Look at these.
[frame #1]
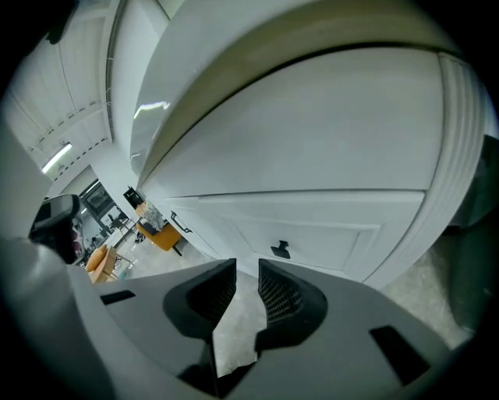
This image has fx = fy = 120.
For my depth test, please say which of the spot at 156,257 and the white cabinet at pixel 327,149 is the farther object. spot at 156,257
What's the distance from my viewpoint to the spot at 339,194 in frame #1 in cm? 7.9
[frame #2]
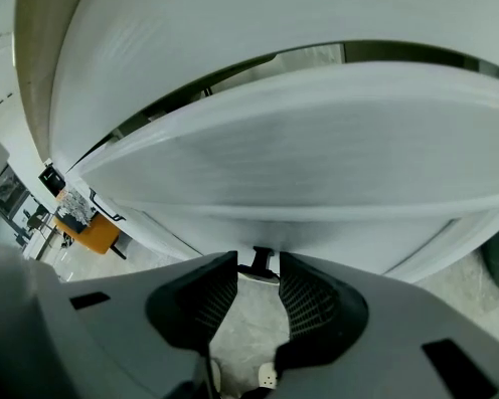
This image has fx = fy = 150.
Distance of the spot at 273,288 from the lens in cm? 56.8
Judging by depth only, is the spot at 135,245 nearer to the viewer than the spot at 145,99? no
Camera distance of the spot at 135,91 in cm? 6.1
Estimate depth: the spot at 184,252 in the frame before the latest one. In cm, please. 110.5
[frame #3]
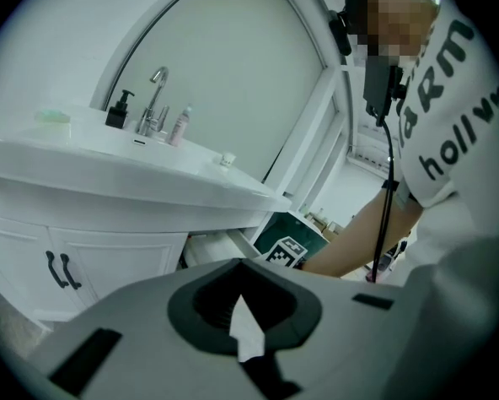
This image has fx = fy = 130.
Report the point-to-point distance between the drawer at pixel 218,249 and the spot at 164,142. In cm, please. 49.6
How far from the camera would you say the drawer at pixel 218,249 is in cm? 42.4
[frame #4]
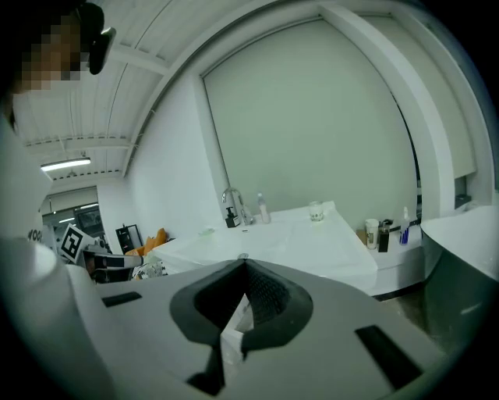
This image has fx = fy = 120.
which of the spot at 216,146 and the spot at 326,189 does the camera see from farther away spot at 216,146
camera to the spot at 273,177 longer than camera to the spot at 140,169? no
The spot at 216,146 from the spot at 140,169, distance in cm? 204.4
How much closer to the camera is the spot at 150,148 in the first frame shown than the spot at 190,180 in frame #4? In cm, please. 96.0
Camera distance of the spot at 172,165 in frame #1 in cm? 17.1
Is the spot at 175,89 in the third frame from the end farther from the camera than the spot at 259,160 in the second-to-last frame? no
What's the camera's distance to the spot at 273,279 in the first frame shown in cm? 8.3
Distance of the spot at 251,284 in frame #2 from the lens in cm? 60.1
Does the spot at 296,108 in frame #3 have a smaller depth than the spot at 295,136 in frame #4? no
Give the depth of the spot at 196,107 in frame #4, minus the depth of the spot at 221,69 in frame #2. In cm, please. 83.5
